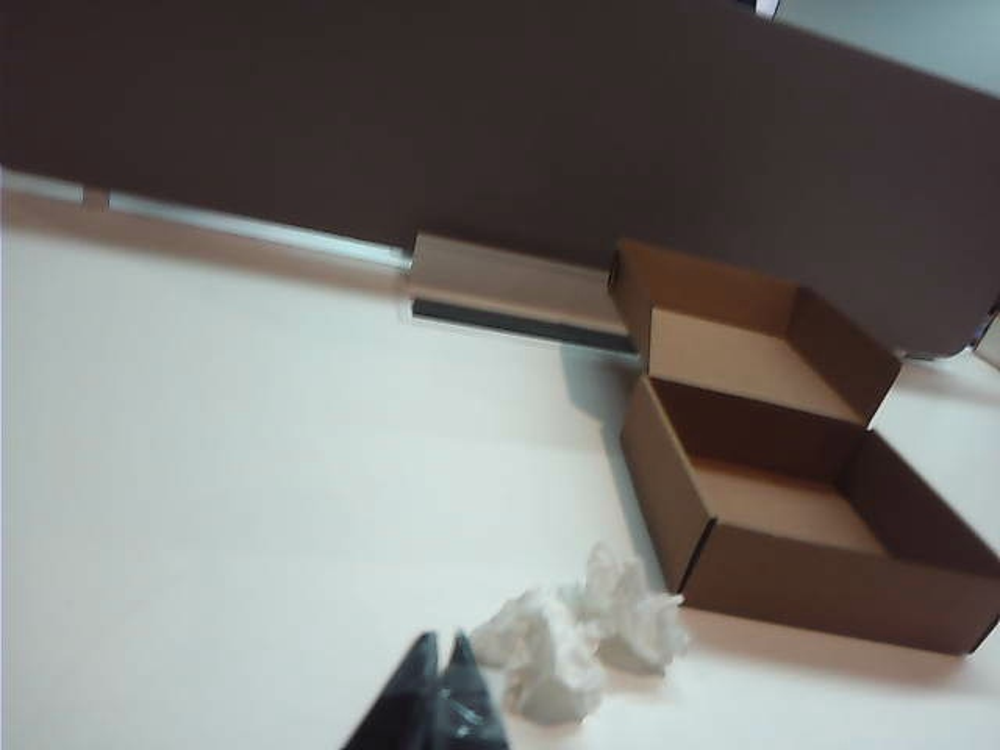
The box @ 813,602: nearer than 80 centimeters to the end effector's fingertips? Answer: Yes
